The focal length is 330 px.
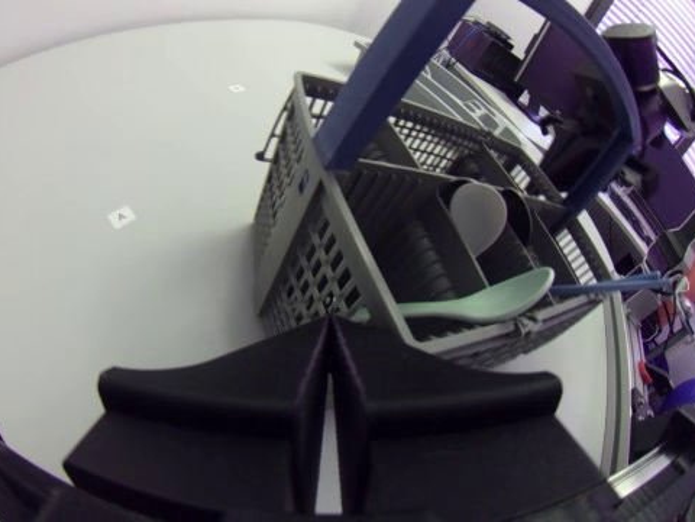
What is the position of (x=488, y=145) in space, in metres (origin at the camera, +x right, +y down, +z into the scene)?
(0.118, -0.093, 0.242)

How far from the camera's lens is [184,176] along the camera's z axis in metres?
0.230

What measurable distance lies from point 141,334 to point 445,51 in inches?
62.80

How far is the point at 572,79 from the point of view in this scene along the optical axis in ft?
3.384

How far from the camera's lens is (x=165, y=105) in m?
0.268

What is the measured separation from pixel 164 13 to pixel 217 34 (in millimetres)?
119

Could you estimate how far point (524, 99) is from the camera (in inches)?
52.94

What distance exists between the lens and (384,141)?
19.3cm

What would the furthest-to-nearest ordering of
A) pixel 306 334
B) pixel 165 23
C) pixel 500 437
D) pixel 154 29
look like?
pixel 165 23, pixel 154 29, pixel 306 334, pixel 500 437

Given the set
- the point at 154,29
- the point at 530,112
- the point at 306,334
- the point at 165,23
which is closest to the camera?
the point at 306,334

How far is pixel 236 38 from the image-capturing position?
43.8 centimetres

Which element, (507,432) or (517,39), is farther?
(517,39)

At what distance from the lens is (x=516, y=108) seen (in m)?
1.182

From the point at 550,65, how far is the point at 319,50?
1068 millimetres

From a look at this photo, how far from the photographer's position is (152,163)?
223 mm

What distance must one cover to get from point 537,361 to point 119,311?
35.5cm

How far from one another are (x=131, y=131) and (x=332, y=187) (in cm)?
24.0

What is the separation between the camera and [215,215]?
22.3 cm

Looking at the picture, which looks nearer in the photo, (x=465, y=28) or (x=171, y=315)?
(x=171, y=315)

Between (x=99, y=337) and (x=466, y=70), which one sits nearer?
(x=99, y=337)

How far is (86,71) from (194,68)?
14.6cm

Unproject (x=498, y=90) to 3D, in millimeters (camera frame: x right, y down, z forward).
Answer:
(720, -775, 1265)

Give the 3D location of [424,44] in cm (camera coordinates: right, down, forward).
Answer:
(2.4, -6.4, 8.1)
